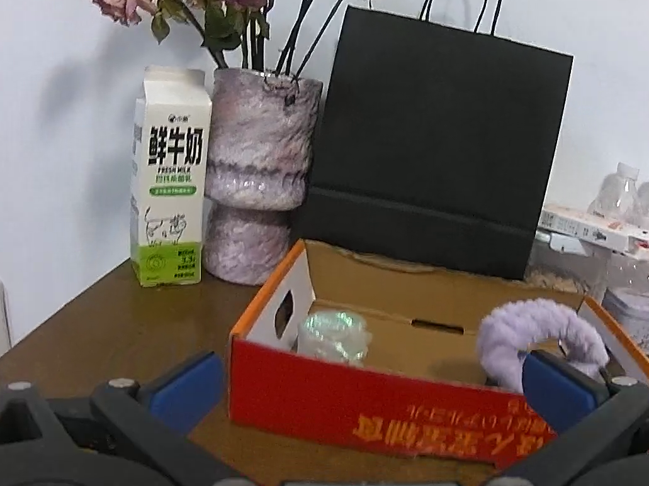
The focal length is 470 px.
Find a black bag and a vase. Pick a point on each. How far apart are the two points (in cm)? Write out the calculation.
Black bag: pixel (437, 132), depth ≈ 48.9 cm
Vase: pixel (262, 113), depth ≈ 47.0 cm
Gap across the image ≈ 18.5 cm
Depth gap = 48.9 - 47.0 = 1.9 cm
Distance = √(gap across the image² + depth gap²) = √(18.5² + 1.9²) = 18.6 cm
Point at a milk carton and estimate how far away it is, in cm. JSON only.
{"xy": [174, 110], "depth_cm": 43.8}
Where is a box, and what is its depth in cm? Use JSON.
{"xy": [419, 397], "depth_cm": 28.4}
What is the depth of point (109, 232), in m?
0.641
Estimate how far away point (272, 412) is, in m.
0.297
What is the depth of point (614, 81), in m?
0.573
